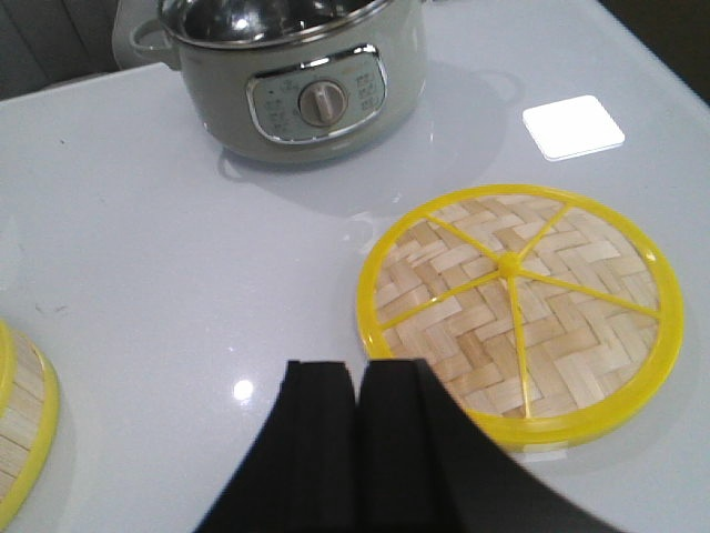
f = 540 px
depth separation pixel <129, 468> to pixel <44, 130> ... 29.2 cm
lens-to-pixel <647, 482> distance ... 31.8 cm
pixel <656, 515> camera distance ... 30.6 cm
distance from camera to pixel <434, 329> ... 37.0 cm
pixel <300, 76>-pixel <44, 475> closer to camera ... Pixel <44, 475>
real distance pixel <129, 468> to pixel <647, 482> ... 32.6 cm
